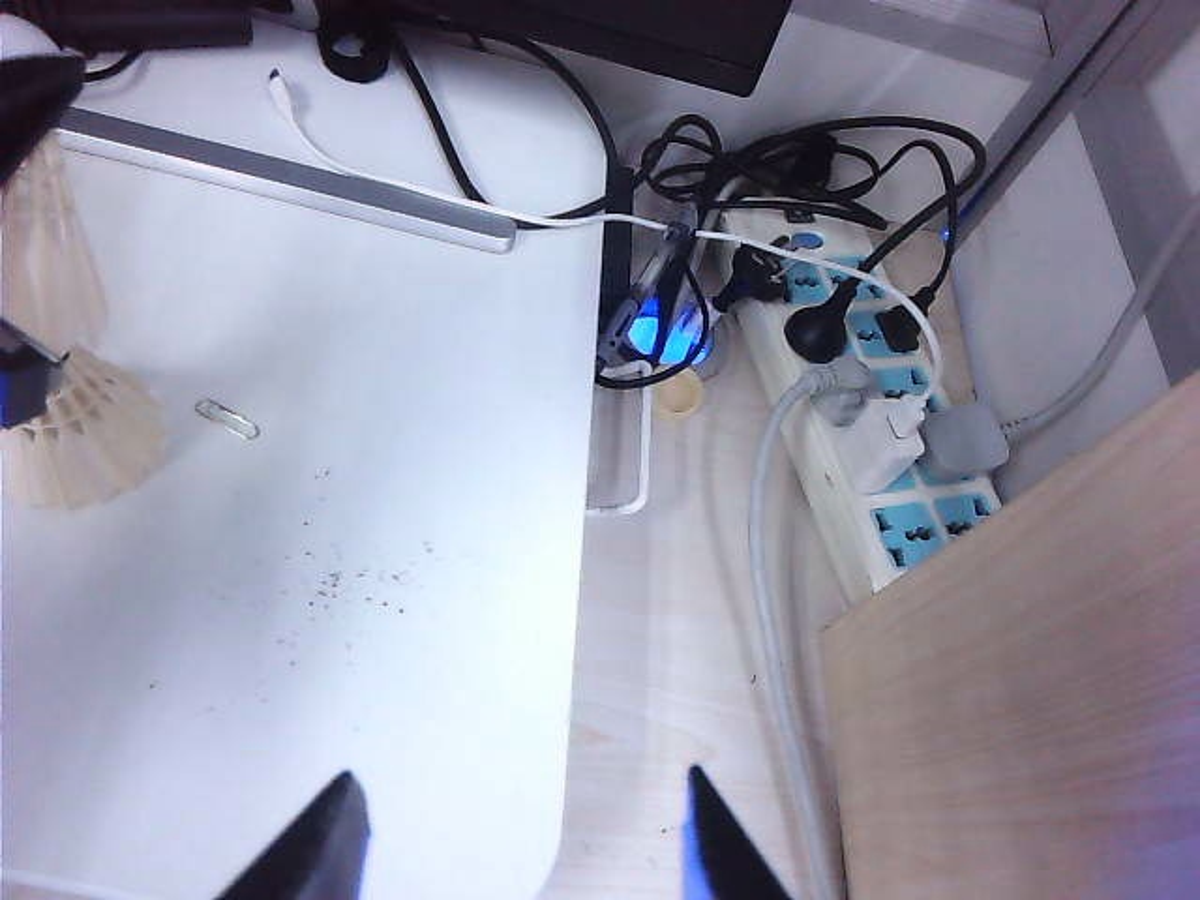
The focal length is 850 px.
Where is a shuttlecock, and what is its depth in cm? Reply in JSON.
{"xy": [98, 439], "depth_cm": 31.0}
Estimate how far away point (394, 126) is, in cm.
46.3
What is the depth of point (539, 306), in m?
0.425
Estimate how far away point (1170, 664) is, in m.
0.235
